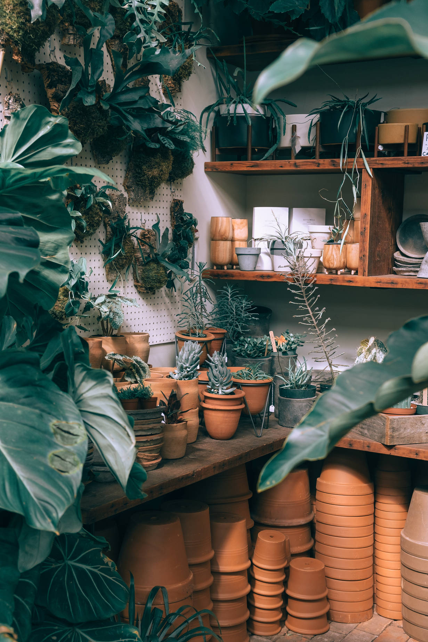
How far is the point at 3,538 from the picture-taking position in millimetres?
1182

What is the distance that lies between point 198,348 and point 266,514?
782 millimetres

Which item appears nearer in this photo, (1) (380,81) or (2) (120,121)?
(2) (120,121)

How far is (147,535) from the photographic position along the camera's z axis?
1.89m

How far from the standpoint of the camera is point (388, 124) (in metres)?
2.48

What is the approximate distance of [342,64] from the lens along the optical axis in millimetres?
2934

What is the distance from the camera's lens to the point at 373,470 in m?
2.76

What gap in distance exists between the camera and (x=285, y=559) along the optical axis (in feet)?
7.98

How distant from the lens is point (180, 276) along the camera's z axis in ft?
8.91

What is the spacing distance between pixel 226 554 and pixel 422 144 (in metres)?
1.74

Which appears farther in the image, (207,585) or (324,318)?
(324,318)

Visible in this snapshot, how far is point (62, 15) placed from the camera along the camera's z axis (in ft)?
6.47

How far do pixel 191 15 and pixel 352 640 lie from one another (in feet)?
8.77

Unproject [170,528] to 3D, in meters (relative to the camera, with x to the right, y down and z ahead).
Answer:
(-0.13, 0.64, 1.92)

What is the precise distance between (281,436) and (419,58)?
1747 millimetres

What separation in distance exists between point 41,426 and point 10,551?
0.98ft

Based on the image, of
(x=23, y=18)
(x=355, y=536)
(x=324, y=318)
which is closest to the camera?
(x=23, y=18)

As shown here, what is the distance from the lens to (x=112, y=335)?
2.32 metres

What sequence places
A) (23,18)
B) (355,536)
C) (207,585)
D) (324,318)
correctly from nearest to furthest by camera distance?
(23,18)
(207,585)
(355,536)
(324,318)

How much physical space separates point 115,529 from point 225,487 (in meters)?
0.51

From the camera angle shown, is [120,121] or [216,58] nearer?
[120,121]

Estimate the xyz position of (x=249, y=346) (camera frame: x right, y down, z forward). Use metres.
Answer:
(0.15, 0.11, 2.68)

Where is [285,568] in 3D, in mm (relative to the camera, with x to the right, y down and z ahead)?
(293, 1018, 2551)
